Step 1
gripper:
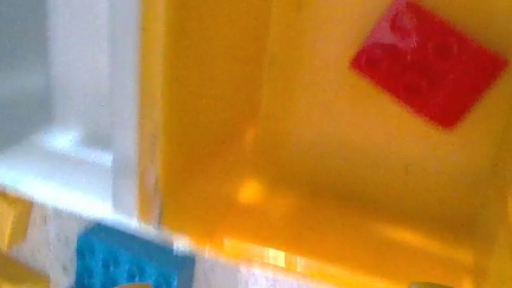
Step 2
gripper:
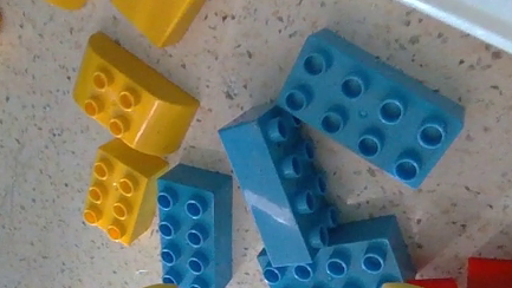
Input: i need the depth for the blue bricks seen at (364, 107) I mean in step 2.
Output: Estimated at 17.0 cm.
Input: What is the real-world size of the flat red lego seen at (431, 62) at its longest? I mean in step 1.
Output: Roughly 4.6 cm.
